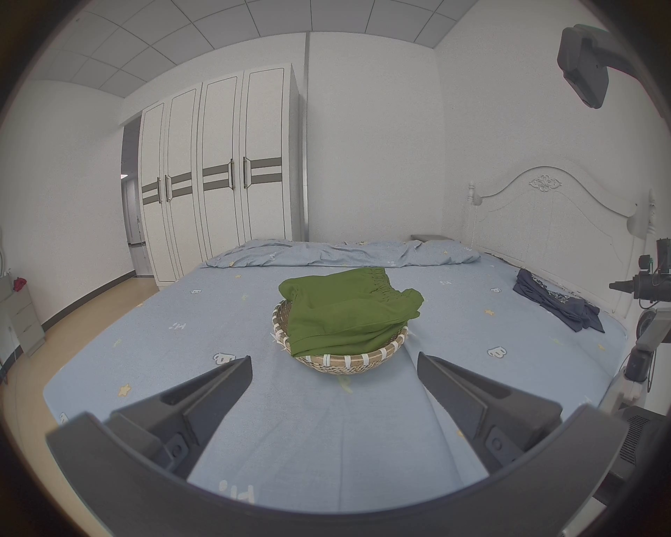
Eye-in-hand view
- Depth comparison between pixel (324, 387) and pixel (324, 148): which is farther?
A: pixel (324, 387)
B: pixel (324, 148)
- B
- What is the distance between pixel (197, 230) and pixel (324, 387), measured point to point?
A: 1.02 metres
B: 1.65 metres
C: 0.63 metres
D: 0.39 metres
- B
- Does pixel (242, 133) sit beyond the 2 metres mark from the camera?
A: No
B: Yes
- A
